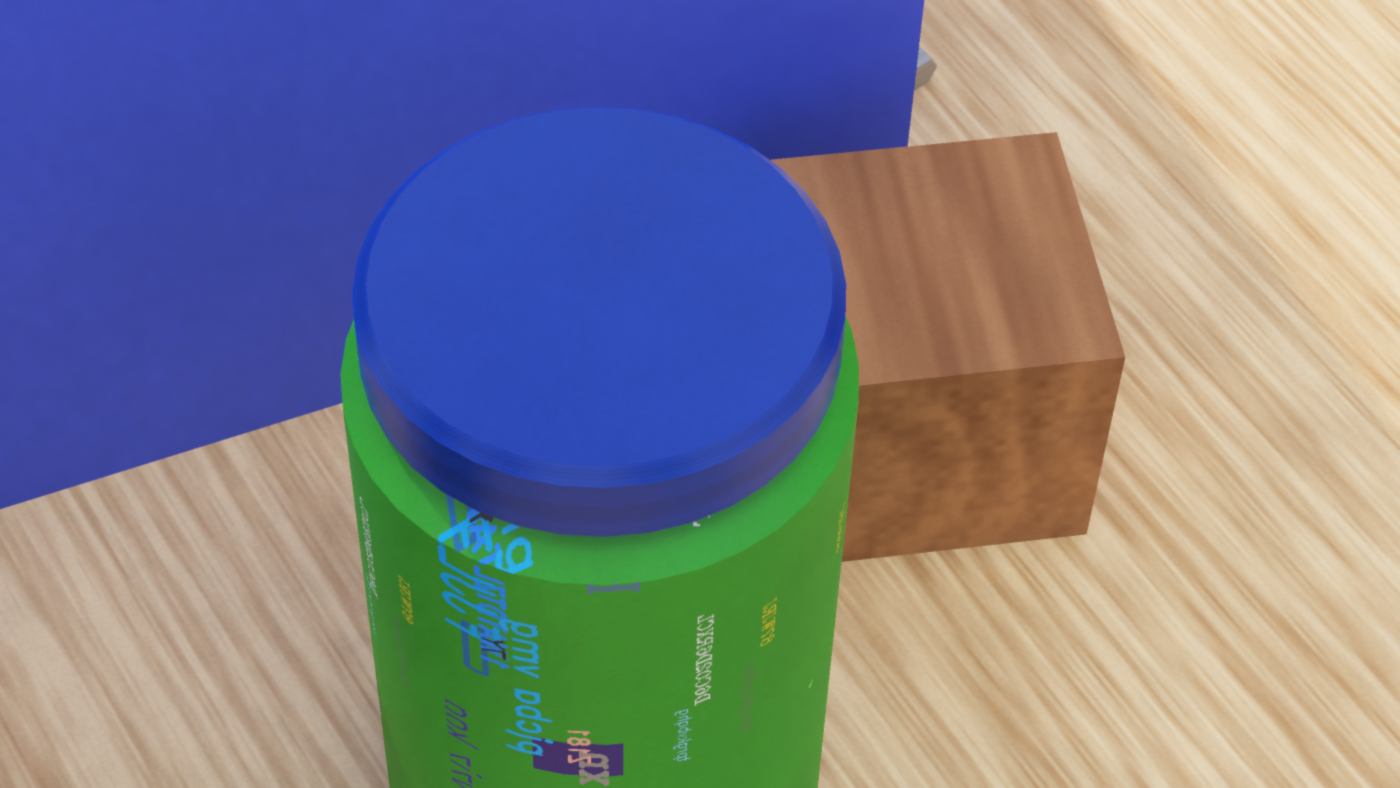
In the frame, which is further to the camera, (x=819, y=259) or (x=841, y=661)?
(x=841, y=661)

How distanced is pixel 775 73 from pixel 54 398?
0.146 metres

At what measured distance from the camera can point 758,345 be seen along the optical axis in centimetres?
38.9

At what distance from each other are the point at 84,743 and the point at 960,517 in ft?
0.539

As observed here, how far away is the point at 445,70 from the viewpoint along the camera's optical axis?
0.511 meters

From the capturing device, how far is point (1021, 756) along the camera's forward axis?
0.524 meters

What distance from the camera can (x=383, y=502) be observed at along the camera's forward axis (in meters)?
0.400

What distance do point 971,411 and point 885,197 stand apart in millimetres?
44

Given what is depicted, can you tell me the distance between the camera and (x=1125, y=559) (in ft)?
1.808

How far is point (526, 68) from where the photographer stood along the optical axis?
1.701 ft

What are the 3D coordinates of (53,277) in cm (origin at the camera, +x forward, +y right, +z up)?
(51.1, -11.3, 2.0)

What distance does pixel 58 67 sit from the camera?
47.4 cm

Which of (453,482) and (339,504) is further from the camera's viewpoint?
(339,504)

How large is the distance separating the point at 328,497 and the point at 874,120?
0.128m

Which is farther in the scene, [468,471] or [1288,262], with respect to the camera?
[1288,262]

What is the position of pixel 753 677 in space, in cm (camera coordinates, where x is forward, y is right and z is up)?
(42.2, 0.8, -4.1)

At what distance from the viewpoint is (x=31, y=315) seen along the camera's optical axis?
51.6cm
